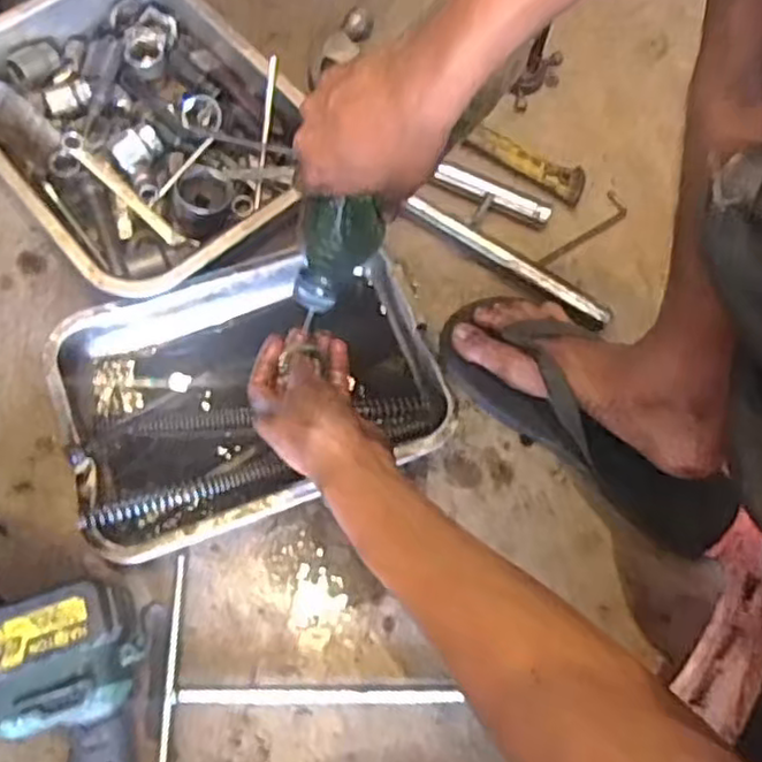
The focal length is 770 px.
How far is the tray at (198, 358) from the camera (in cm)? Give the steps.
Endpoints: (68, 454), (421, 324)
True size ≈ 31.3 cm
Size in pixels = √((421 - 68)² + (454 - 324)²) = 376 px
Depth = focal length · true size / size in pixels = 770 · 31.3 / 376 = 64.1 cm
